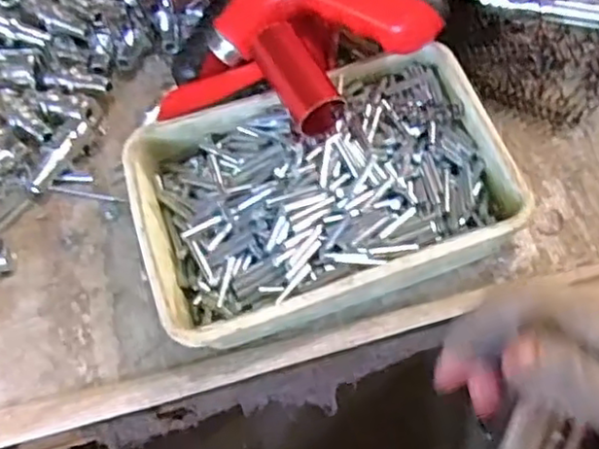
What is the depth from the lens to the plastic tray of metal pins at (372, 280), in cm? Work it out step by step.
Edge pixels: (140, 255), (508, 148)
Real size parallel to the image plane ≈ 21.6 cm
Apparent size = sqrt((508 - 140)^2 + (255 - 148)^2) = 383 px
Focal length ≈ 660 px
Depth = focal length * real size / apparent size = 660 * 21.6 / 383 = 37.2 cm
